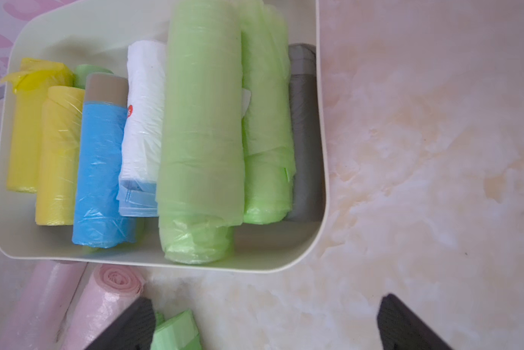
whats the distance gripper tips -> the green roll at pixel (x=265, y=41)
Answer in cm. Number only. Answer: 16.4
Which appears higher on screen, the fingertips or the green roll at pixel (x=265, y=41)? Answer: the green roll at pixel (x=265, y=41)
